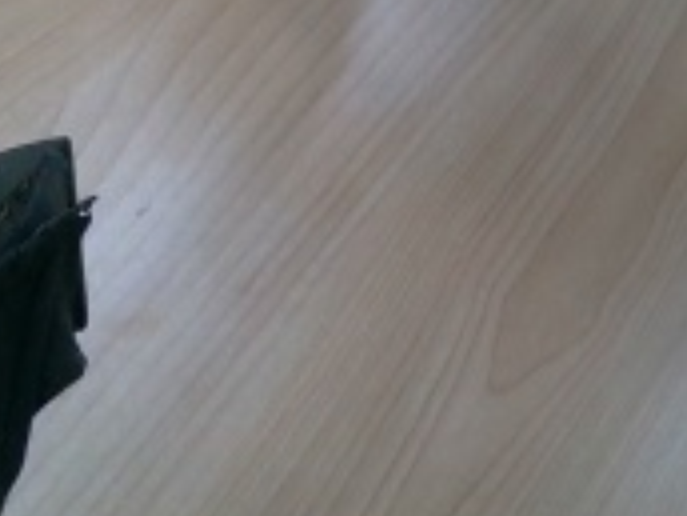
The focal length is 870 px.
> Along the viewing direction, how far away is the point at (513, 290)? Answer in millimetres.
Around 223 millimetres.
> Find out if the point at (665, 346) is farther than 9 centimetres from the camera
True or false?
True.
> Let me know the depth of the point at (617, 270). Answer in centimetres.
Around 23.0 centimetres.
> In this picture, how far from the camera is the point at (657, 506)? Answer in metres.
Around 0.212 metres.
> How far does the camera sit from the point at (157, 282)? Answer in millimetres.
Around 209 millimetres.
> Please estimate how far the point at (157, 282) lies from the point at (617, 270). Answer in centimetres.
Around 11.8 centimetres.
